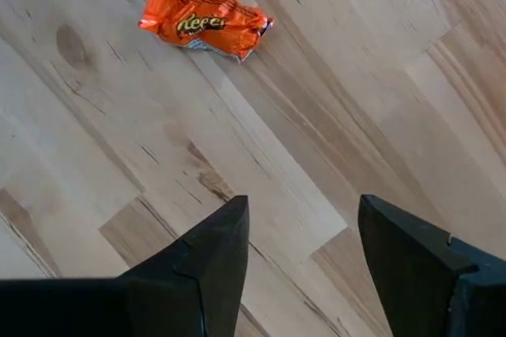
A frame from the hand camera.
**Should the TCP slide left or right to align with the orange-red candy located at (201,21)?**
left

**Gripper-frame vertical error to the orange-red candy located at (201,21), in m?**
up 0.059

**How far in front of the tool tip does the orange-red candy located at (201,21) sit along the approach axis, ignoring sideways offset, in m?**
0.109

